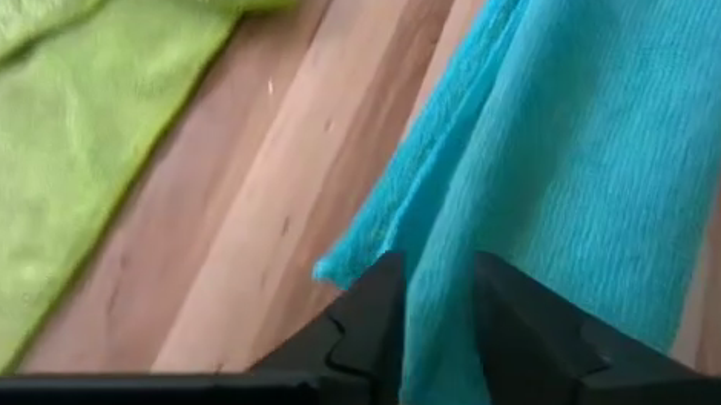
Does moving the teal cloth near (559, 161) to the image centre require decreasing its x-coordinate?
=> yes
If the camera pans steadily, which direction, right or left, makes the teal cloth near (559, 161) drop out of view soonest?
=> left
